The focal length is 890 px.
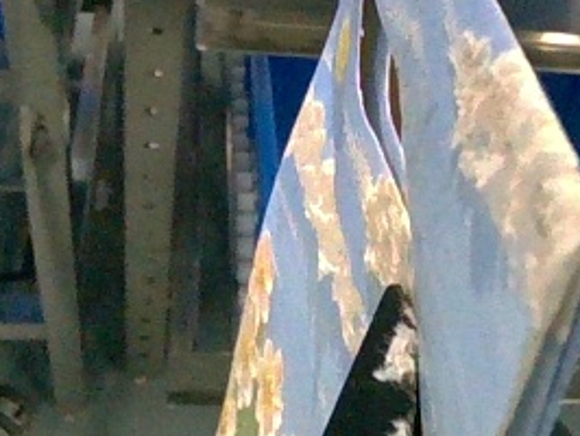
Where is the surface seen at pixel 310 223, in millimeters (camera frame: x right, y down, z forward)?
(4, 1, 159)

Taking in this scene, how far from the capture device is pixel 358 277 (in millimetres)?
129

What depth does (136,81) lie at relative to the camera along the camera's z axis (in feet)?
2.378

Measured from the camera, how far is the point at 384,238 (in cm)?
11.7

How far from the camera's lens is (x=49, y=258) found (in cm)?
89.8

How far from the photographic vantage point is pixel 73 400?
1164 mm

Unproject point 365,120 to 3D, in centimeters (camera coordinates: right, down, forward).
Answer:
(1.2, -1.5, 13.7)

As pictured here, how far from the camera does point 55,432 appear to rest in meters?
1.190

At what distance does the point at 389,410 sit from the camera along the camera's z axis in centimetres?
7.7

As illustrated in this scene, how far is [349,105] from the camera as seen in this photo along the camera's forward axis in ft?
0.478

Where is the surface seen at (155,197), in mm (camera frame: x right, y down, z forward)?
(-129, -21, 863)

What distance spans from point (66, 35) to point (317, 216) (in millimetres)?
560

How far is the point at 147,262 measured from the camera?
94.5cm
